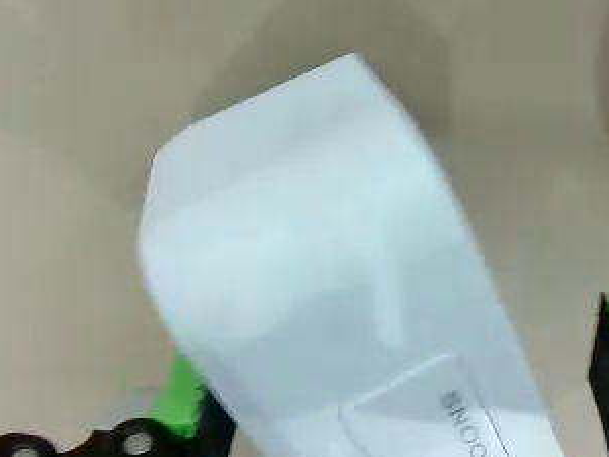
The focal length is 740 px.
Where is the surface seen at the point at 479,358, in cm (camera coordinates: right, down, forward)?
(2.9, 2.2, 11.9)

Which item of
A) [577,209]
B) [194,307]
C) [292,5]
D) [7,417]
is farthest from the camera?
[7,417]

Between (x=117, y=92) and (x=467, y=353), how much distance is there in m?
0.10

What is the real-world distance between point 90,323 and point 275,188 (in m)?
0.10

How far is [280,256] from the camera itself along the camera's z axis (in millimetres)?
112

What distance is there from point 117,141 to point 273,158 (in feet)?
0.23

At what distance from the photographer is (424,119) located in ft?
0.58

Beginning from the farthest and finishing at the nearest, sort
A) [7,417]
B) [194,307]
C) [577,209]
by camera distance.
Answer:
1. [7,417]
2. [577,209]
3. [194,307]

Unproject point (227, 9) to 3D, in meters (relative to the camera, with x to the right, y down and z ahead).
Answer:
(-0.018, -0.049, 0.162)

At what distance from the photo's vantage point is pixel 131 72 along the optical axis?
6.60 inches

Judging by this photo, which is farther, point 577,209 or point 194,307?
point 577,209

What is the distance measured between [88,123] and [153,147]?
1.7cm

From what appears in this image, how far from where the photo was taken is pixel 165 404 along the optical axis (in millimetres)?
120

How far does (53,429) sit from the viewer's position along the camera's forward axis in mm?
214

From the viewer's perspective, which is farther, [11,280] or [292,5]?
[11,280]

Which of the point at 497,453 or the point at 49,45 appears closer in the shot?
the point at 497,453

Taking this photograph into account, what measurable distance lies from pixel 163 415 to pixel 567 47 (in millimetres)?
126

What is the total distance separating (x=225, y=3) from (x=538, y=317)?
12.2 cm

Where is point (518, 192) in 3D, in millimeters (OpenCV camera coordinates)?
(55, -9, 186)

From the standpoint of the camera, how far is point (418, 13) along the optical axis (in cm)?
16.4

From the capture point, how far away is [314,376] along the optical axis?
0.396ft

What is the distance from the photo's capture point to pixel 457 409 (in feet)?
0.41

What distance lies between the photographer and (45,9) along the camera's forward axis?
16.0 cm
